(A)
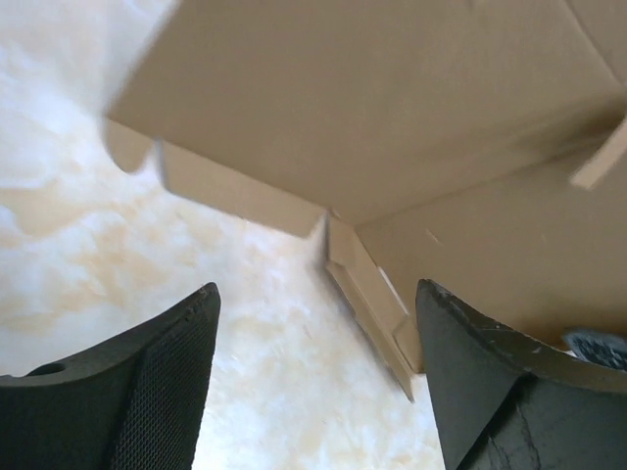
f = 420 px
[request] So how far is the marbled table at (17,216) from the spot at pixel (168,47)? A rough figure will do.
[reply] About 4 inches.
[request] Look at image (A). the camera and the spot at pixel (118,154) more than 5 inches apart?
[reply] Yes.
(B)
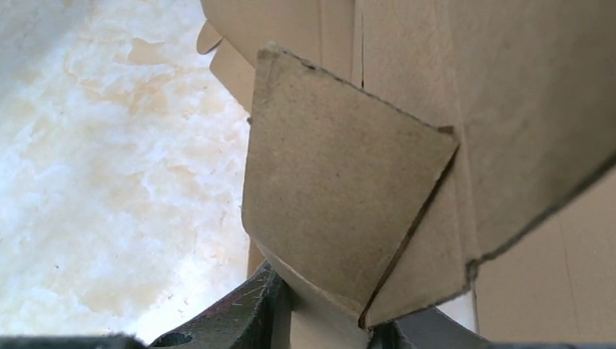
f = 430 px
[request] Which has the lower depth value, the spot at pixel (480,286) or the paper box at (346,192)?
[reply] The paper box at (346,192).
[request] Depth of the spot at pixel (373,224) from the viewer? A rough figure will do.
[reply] About 3 inches.
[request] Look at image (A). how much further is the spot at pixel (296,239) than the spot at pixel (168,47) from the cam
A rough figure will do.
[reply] About 5 inches.
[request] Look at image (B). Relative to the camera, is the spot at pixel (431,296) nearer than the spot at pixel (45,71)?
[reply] Yes.
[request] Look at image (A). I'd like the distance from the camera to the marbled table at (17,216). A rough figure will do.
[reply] About 8 inches.
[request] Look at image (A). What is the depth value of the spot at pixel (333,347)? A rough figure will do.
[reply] About 12 inches.
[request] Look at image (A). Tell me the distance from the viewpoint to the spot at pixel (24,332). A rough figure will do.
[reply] About 8 inches.
